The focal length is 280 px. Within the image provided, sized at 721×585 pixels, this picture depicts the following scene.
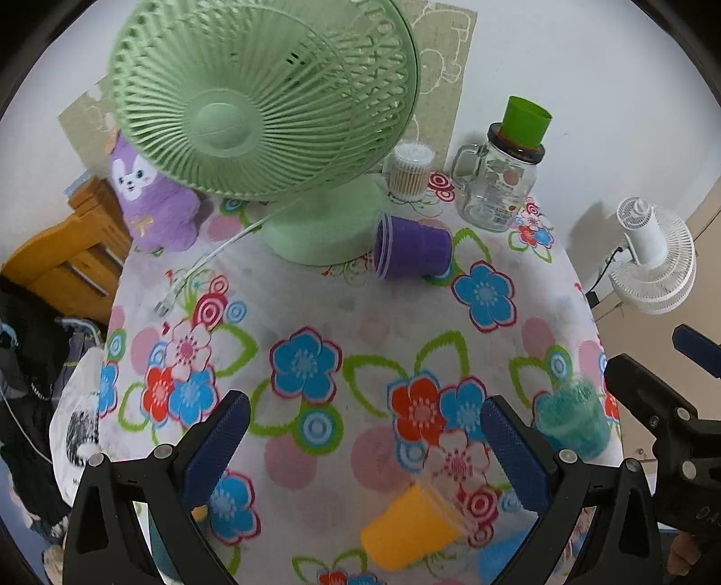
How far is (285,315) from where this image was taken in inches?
11.86

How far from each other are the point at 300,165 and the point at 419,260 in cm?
15.8

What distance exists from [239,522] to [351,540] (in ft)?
0.387

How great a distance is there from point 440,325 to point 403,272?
2.81 inches

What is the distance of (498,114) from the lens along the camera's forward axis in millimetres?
309

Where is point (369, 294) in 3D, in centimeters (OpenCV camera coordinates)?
(0.7, -2.1, 31.1)

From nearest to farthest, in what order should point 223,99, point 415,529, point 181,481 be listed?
point 181,481 < point 223,99 < point 415,529

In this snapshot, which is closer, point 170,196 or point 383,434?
point 383,434

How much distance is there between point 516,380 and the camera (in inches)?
10.56

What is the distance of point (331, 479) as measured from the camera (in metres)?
0.231

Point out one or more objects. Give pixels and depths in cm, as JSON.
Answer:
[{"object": "purple plush toy", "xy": [148, 198], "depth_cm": 25.4}, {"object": "orange cup", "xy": [412, 528], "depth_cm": 16.3}]

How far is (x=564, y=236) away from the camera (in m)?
0.615

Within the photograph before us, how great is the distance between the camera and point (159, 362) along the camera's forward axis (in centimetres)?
27.4

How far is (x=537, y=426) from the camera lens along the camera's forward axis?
242mm

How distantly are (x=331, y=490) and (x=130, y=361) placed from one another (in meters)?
0.309

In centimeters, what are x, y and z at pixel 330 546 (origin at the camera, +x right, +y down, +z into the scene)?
(-3.3, 23.0, 19.9)

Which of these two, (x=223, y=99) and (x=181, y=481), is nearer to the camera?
(x=181, y=481)

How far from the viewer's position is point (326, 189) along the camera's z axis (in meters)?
0.212
